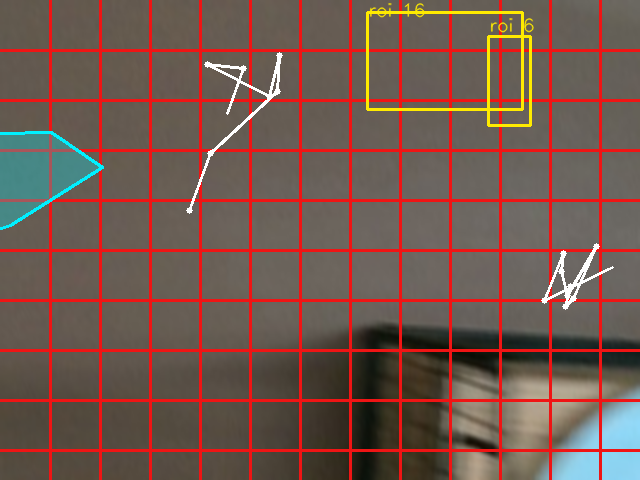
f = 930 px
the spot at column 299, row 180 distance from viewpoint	549 mm
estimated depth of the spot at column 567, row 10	574 mm
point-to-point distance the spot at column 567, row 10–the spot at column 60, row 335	353 mm
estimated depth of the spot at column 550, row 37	572 mm
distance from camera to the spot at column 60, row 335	527 mm
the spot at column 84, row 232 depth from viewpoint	532 mm
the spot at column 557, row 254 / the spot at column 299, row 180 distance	160 mm
